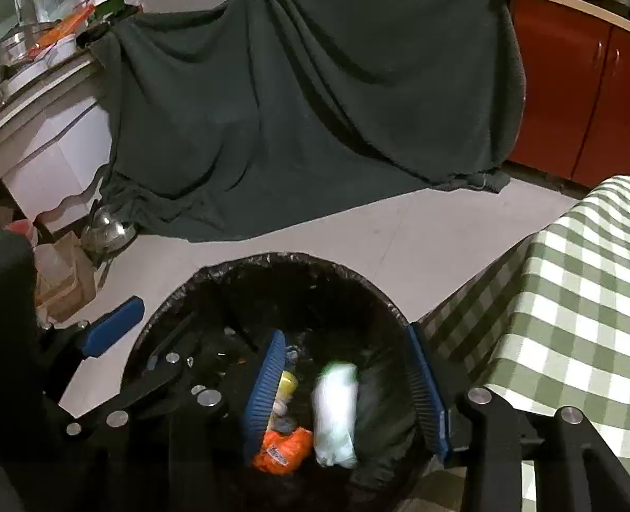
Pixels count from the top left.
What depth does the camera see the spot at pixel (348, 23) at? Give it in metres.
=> 0.948
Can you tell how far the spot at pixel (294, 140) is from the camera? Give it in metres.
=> 1.275
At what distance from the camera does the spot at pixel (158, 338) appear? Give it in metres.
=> 0.240
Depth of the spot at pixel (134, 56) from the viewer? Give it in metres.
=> 0.939
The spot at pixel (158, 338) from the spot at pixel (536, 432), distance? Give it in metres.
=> 0.261
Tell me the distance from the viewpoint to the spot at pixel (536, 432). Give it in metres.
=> 0.060
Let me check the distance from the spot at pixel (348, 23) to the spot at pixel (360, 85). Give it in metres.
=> 0.253
